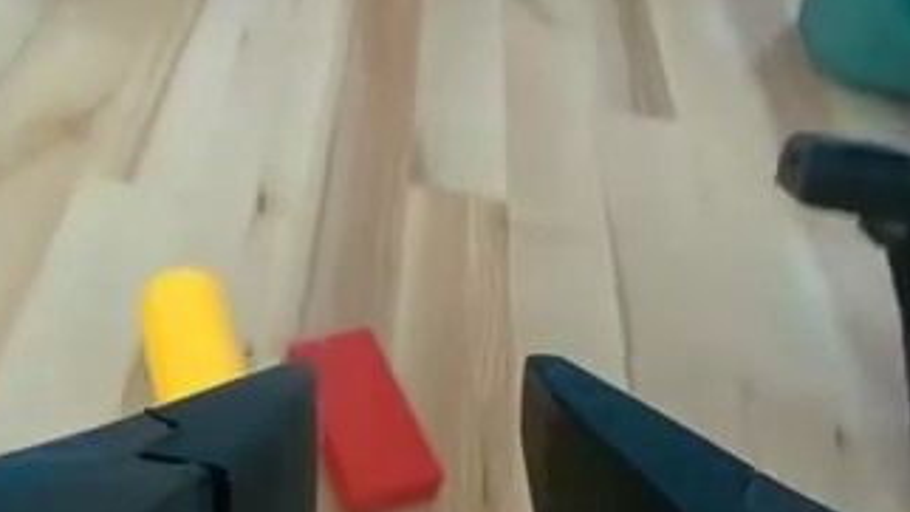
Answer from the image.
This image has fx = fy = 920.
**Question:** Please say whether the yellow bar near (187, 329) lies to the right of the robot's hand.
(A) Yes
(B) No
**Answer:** B

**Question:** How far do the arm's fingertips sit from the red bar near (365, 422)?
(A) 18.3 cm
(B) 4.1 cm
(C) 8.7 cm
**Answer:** A

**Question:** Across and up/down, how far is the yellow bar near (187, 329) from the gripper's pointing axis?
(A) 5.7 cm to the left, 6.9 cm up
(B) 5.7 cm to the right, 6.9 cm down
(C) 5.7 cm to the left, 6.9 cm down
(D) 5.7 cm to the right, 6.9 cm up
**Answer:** C

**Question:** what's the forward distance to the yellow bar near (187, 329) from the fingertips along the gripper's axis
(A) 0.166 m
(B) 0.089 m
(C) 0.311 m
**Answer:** A

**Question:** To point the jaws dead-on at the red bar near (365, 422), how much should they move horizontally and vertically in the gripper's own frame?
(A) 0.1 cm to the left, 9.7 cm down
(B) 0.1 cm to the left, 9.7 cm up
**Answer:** A

